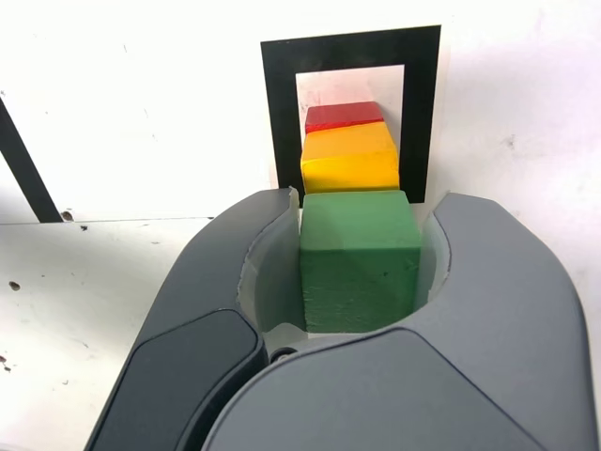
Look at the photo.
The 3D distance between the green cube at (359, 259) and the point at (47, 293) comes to 0.319 m.
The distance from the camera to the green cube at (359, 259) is 0.117 m.
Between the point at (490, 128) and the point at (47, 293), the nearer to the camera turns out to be the point at (490, 128).
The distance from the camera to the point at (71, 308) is 0.328 m.
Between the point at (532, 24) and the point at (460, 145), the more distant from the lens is the point at (460, 145).
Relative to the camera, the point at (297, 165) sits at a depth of 0.241 m.
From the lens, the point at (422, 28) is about 0.194 m away.
